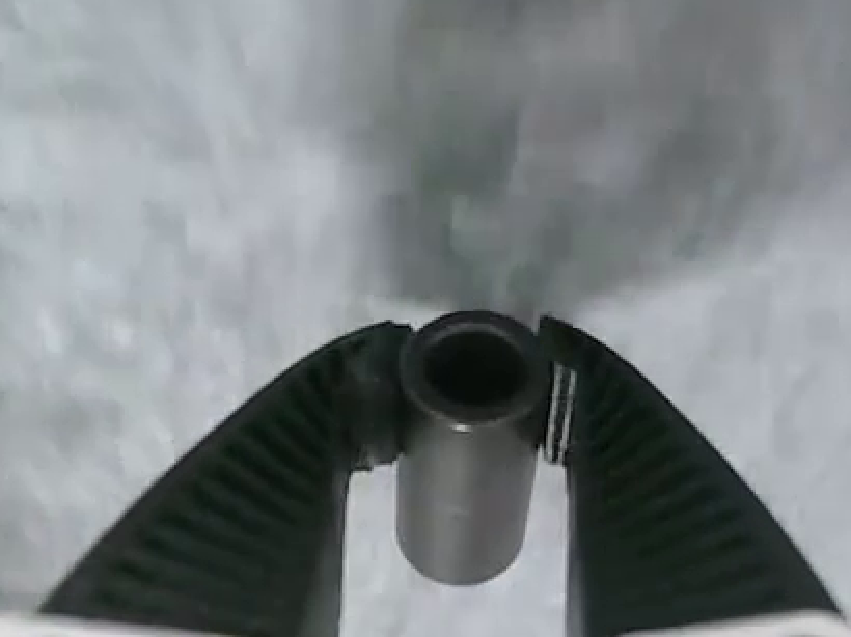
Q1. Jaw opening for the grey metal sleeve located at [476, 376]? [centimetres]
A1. 1.7cm

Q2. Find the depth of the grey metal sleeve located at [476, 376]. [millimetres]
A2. 118mm

